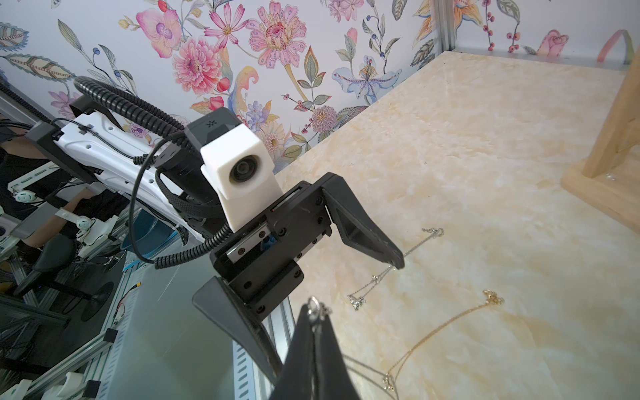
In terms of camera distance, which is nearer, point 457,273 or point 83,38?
point 457,273

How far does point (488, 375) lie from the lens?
25.1cm

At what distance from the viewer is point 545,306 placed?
0.860 ft

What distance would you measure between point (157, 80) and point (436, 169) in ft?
2.213

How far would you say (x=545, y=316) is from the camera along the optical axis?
258mm

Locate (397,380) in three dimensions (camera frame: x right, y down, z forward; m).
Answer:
(0.108, 0.224, 0.284)

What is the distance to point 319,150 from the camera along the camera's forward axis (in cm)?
69.1

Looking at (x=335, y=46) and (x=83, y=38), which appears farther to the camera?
(x=335, y=46)

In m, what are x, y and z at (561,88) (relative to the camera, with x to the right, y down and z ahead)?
(0.476, -0.183, 0.426)

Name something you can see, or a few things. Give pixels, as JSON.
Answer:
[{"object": "gold necklace", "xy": [493, 299]}, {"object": "silver necklace", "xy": [380, 274]}]

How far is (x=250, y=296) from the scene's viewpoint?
17.2 centimetres

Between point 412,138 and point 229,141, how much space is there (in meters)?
0.513

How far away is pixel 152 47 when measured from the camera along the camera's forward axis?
0.516m

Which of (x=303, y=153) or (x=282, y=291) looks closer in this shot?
(x=282, y=291)

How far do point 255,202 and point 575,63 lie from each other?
27.60 inches

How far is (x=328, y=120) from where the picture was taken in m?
0.748

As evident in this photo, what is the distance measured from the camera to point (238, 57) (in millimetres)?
580

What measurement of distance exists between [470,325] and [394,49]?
27.85 inches
